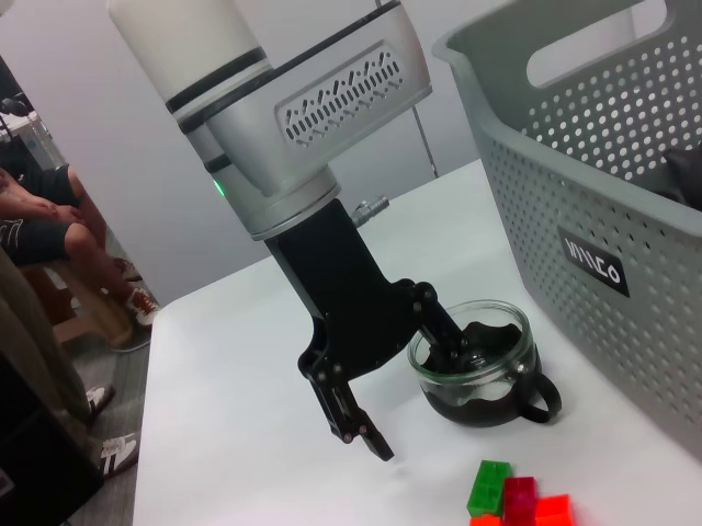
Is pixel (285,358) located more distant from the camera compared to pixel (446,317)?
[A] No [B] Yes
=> B
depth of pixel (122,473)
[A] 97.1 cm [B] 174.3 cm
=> B
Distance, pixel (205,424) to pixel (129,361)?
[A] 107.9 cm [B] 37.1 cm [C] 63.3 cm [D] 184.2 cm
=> D
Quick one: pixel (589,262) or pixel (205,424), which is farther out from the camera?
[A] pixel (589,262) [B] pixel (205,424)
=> B
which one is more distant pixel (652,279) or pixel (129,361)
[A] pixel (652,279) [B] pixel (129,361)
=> B
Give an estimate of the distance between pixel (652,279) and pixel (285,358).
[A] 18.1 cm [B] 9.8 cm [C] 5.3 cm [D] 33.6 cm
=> D
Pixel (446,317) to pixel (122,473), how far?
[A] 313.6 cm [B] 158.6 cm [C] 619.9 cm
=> B
